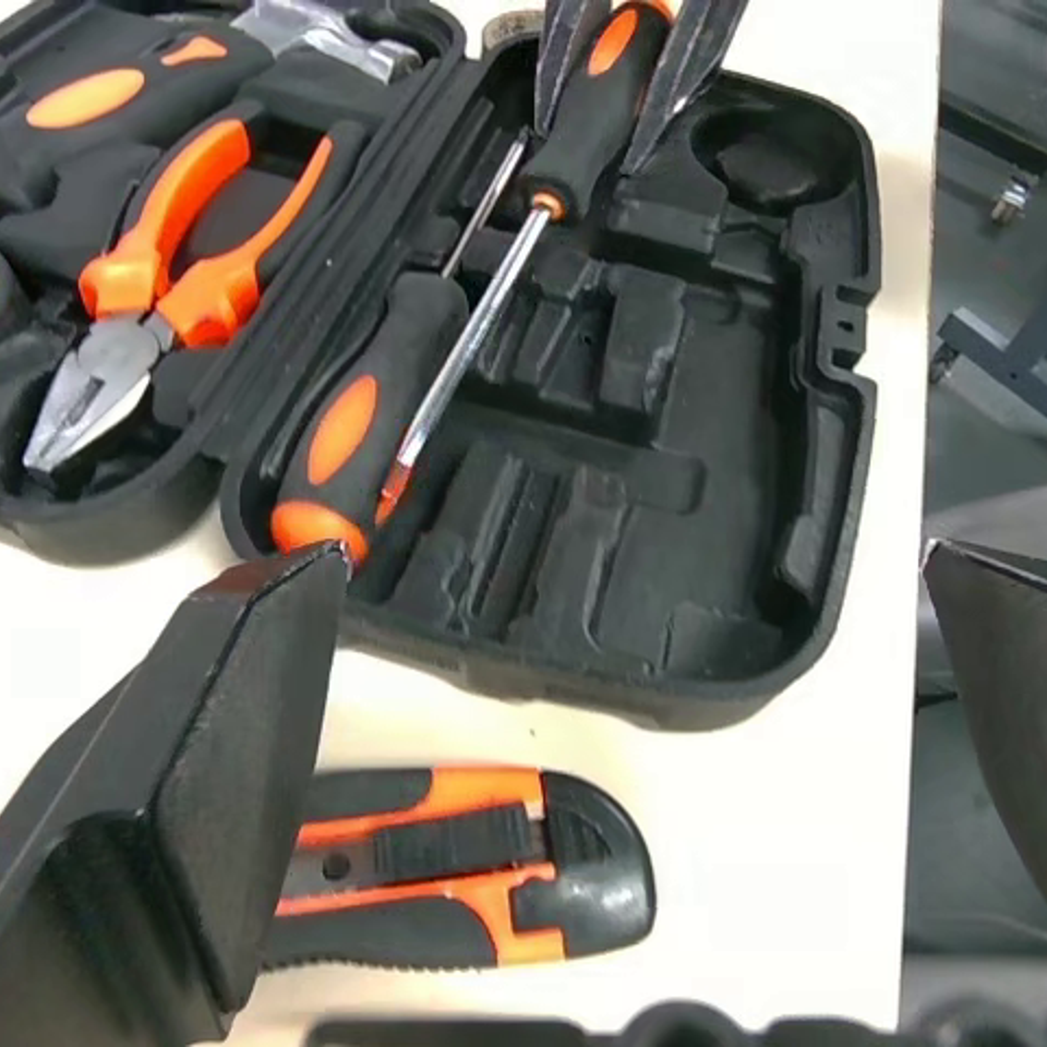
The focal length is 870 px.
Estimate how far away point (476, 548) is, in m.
0.201
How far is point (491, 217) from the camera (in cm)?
27.0
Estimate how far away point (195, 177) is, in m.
0.249
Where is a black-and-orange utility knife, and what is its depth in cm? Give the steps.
Position in the image: (430, 867)
Edges: (459, 768), (459, 967)
Apparent span = 967 - 768 = 199 px
Actual span ~ 3.6 cm
Depth = focal length * actual span / apparent span = 870 * 3.6 / 199 = 15.7 cm
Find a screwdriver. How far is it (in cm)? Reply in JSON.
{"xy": [330, 496], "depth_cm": 18.6}
